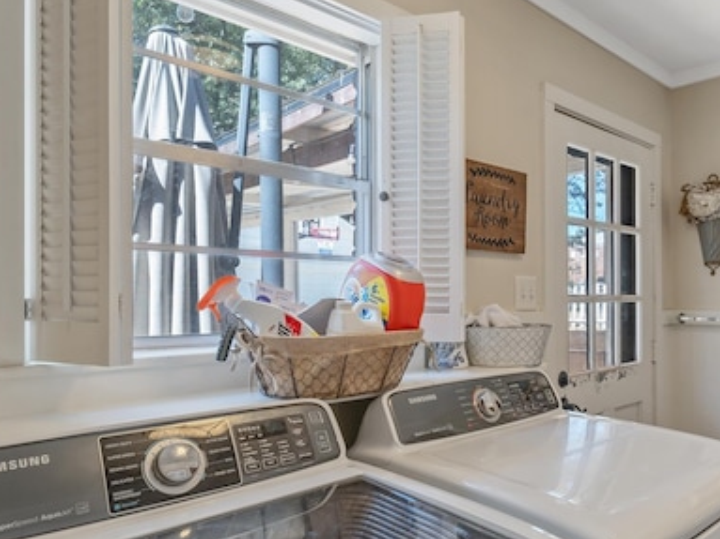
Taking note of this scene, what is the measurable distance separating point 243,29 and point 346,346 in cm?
90

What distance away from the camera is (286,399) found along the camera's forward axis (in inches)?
44.6

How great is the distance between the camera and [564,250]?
2.14 metres

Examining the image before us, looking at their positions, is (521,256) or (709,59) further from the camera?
(709,59)

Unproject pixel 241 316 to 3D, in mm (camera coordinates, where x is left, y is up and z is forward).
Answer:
(224, -95, 1158)

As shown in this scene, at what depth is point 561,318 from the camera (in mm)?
2109

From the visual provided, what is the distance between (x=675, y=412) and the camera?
8.75ft

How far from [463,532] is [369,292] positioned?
0.64 metres

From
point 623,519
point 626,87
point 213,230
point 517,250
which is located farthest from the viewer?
point 626,87

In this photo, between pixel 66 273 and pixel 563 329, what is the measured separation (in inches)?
66.2

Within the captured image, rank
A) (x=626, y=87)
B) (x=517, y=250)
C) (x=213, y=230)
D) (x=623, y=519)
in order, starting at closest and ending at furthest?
(x=623, y=519) → (x=213, y=230) → (x=517, y=250) → (x=626, y=87)

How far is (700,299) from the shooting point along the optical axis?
261 cm

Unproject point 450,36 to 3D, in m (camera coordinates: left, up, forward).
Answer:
(-0.26, 0.65, 1.60)

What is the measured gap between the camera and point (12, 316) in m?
1.12

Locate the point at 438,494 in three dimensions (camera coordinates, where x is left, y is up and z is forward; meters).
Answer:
(-0.13, -0.38, 0.91)

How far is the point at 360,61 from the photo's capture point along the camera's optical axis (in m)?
1.71

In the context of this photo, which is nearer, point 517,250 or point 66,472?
point 66,472

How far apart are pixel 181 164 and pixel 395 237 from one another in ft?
1.87

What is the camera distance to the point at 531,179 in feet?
6.63

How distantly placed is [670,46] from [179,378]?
8.22 feet

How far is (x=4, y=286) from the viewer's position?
1123 mm

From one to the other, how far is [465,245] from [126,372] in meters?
0.95

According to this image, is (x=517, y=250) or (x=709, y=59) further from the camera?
(x=709, y=59)
